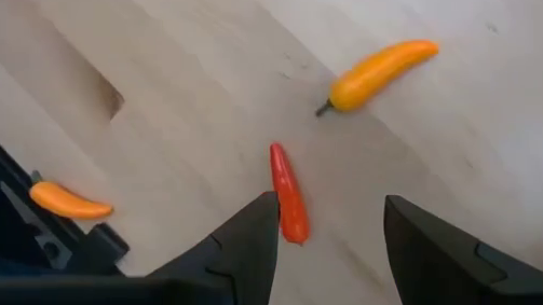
distance from camera to the surface at [323, 134]: 0.183 m
the surface at [295, 149] depth: 0.188 m
the surface at [94, 82] camera range: 0.218 m
the surface at [404, 300] z distance from camera: 0.088 m
the surface at [287, 87] depth (from camera): 0.184 m
lens-to-surface at [192, 73] distance: 0.198 m
the surface at [224, 9] range from camera: 0.186 m
